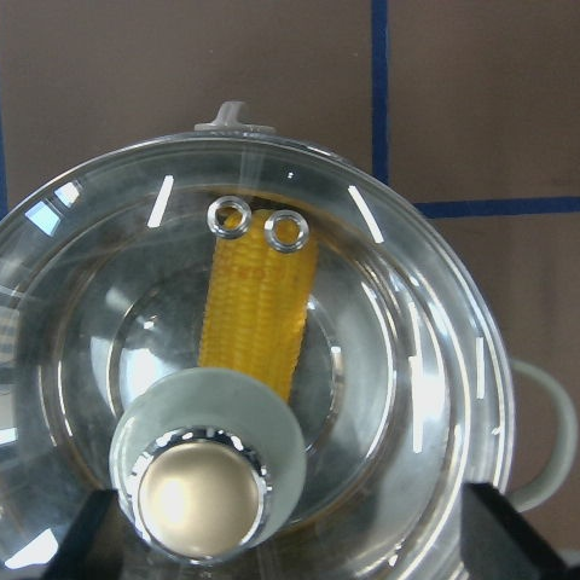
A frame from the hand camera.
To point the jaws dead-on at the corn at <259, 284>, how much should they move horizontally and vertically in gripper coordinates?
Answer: Left: 0.6 centimeters / up: 5.2 centimeters.
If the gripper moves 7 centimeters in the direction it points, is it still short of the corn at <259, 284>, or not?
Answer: Yes.
